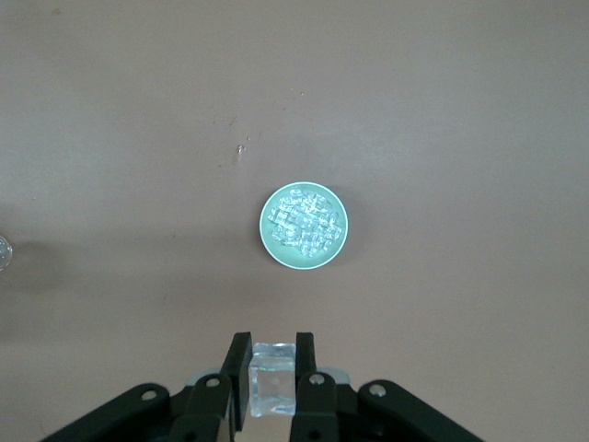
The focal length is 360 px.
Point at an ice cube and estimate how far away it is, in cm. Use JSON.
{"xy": [273, 379], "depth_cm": 14.0}
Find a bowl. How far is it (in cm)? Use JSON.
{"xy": [305, 226], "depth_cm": 57.3}
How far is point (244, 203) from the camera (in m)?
0.593
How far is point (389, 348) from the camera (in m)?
0.617
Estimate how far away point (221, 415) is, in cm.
9.7
